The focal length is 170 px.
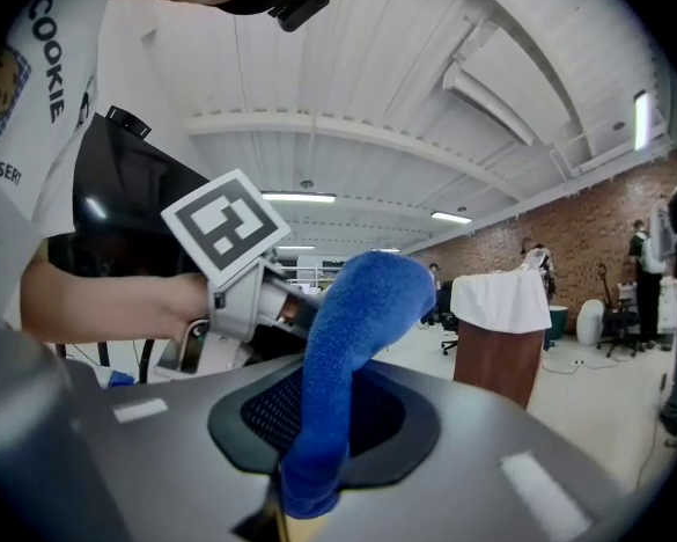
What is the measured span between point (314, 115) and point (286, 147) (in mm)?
640

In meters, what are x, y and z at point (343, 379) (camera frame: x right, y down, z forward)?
(0.003, 0.054, 0.080)

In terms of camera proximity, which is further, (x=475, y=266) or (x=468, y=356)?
(x=475, y=266)

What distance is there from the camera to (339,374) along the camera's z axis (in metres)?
0.079

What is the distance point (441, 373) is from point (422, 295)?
7.532ft

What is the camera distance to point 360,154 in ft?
6.814

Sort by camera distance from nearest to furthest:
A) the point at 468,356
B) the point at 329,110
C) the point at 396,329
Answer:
the point at 396,329
the point at 468,356
the point at 329,110

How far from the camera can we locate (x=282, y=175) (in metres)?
2.457

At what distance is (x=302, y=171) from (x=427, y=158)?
69.09 inches

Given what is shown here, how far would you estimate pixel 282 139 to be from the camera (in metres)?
1.761

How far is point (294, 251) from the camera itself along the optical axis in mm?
4707

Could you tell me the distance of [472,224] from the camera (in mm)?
3643

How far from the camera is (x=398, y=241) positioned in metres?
4.985

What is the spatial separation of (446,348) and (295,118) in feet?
11.250

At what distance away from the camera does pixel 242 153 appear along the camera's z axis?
6.149 ft

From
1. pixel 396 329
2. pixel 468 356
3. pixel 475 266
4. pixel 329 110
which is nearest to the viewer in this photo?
pixel 396 329

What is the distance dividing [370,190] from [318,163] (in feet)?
3.595

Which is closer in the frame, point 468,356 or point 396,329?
point 396,329

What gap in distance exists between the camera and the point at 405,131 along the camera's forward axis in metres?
1.663

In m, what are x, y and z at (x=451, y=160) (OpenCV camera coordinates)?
(1.507, -1.448, 1.869)

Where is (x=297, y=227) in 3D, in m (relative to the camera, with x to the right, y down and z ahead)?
(-1.054, -1.140, 4.426)

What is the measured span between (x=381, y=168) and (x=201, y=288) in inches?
110.50

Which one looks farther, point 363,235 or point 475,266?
point 363,235
